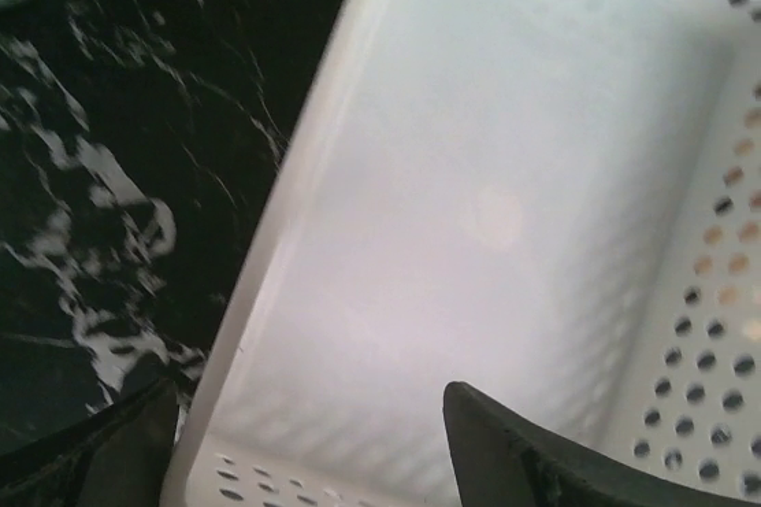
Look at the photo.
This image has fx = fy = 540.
The lateral correction needed for the white perforated plastic basket at pixel column 512, row 210 is to the right.
For the fingertips to be even with the white perforated plastic basket at pixel column 512, row 210, the arm must advance 11.5 cm.
